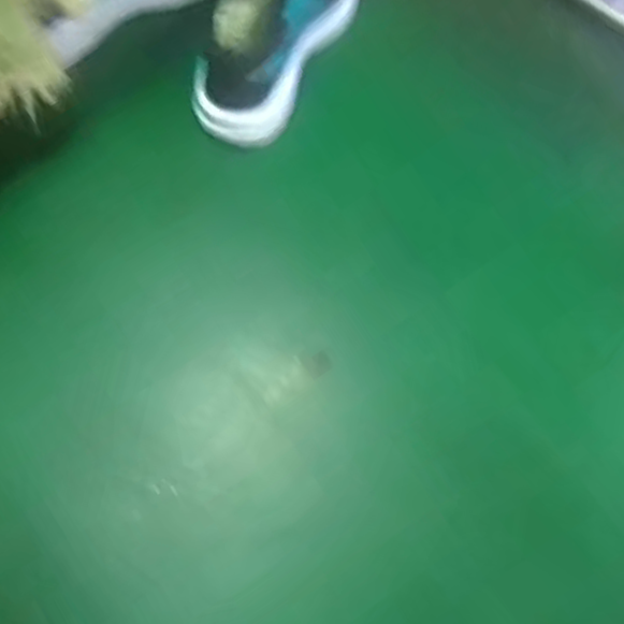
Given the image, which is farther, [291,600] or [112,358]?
[112,358]

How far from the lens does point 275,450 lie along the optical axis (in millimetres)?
579

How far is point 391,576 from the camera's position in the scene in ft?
1.805

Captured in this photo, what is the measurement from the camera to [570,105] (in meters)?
0.660

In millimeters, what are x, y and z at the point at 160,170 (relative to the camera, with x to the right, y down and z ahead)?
(-125, -116, 660)

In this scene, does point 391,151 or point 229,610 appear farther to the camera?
point 391,151

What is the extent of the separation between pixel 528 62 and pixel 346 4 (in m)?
0.164

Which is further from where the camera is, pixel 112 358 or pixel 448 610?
pixel 112 358

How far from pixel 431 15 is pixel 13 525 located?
1.770ft

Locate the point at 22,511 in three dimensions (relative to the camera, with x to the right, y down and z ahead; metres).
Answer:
(-0.204, 0.141, 0.565)

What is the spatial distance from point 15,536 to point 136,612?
10.1 centimetres

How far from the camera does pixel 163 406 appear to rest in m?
0.586

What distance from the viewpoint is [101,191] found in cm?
64.8

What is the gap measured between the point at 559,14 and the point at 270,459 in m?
0.454

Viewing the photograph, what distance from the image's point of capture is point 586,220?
626 mm

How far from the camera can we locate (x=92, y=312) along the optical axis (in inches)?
24.04

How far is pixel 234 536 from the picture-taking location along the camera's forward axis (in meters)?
0.558

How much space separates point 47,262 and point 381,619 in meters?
0.360

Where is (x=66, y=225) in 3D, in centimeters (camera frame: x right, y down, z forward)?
(-19.4, -6.9, 63.3)

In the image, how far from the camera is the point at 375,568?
0.552m

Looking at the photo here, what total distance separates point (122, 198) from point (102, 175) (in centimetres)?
2.7
